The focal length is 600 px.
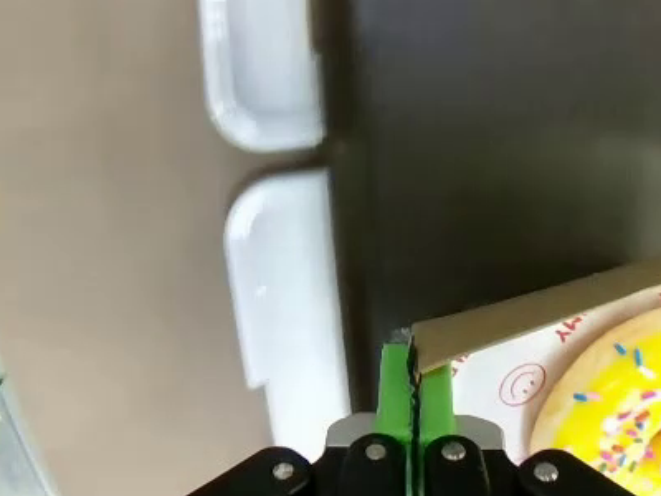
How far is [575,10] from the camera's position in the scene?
0.291 m

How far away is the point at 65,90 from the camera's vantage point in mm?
430

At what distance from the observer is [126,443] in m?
0.561

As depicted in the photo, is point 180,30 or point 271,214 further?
point 271,214

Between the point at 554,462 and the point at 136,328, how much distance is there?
470 mm

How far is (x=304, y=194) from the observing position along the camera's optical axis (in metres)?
0.476

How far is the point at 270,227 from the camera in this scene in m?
0.490

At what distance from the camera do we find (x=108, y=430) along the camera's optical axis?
55.1 cm

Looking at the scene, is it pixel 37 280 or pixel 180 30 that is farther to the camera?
pixel 37 280

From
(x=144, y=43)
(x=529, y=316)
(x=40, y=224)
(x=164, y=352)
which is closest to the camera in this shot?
(x=529, y=316)

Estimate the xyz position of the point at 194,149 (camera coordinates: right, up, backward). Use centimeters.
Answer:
(-10.9, 7.7, -46.5)

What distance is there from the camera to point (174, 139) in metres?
0.460

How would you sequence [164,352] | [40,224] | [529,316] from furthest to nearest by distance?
[164,352] → [40,224] → [529,316]

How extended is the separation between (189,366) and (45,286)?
0.491 feet

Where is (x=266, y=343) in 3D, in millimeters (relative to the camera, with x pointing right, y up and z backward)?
(-57, -84, -526)

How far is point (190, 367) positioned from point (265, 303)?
0.100 meters

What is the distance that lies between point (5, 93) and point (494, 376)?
17.06 inches

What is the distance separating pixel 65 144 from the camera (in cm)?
44.6

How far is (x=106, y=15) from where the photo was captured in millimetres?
414

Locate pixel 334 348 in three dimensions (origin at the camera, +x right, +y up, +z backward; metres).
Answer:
(0.003, -0.092, -0.545)

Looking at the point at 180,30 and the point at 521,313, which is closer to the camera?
the point at 521,313

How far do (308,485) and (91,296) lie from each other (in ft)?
1.470

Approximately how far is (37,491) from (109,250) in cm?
50.0
